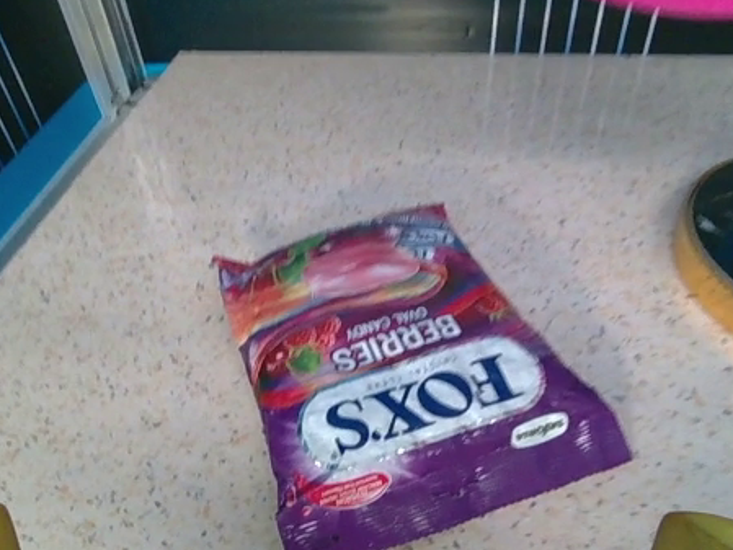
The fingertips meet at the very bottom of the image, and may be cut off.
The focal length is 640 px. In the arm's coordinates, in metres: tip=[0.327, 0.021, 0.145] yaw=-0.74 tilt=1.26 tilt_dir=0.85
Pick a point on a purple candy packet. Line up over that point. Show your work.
Purple candy packet: at (413, 384)
Going straight down, the gripper lands: below the picture
Error right in the picture ≈ 0.024 m
Error up in the picture ≈ 0.114 m
Picture right, in the arm's axes = (cos(yaw), sin(yaw)) = (cos(-0.74), sin(-0.74)) = (0.738, -0.674)
Picture up, in the arm's axes = (-sin(yaw), cos(yaw)) = (0.674, 0.738)
Move = error right × picture right + error up × picture up = 0.024 × (0.738, -0.674) + 0.114 × (0.674, 0.738) = (0.095, 0.068) m
New position = tip + move = (0.327, 0.021) + (0.095, 0.068) = (0.422, 0.089) m
Length of the move = √(0.095² + 0.068²) = 0.117 m
Lined up already (within 0.02 m)? 0.117 ≥ 0.02, so no
